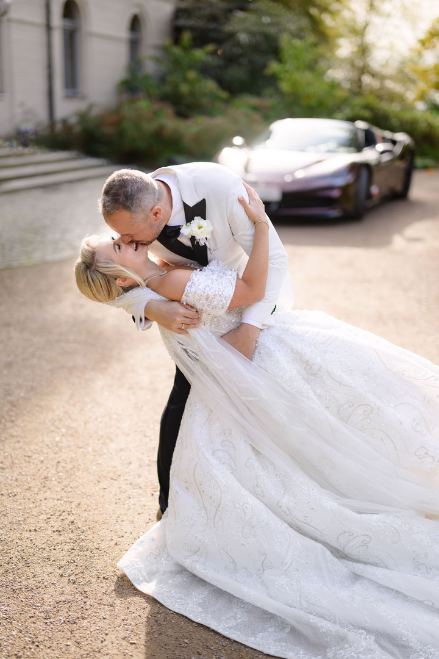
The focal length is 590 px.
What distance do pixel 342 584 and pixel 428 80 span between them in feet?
51.5

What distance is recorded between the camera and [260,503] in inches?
91.7

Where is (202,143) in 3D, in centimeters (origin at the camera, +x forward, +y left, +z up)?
(1342, 39, 421)

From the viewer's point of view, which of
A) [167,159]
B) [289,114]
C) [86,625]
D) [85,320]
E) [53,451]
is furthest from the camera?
[289,114]

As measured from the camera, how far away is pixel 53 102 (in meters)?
15.3

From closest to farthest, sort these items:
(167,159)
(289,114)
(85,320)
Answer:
(85,320), (167,159), (289,114)

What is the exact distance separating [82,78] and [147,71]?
2.87m

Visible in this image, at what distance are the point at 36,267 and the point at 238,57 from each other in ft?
51.9

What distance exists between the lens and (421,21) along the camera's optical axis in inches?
877

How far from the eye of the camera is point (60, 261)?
7090 mm

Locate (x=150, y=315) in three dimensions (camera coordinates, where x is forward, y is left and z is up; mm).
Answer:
(2443, 285, 57)

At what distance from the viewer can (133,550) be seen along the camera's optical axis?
249 centimetres

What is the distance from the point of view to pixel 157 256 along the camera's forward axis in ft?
8.61

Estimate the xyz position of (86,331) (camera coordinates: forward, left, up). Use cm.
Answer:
(515, 115, -2)

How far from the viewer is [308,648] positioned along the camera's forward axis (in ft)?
6.65

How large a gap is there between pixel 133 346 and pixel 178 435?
238cm

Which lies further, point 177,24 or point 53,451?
point 177,24

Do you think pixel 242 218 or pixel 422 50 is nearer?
pixel 242 218

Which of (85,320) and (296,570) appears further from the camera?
(85,320)

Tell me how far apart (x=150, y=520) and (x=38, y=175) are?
34.5 feet

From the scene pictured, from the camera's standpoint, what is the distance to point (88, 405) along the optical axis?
3.88 m

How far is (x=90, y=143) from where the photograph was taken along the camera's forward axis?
46.8ft

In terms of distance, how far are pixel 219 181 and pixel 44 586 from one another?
1743 millimetres
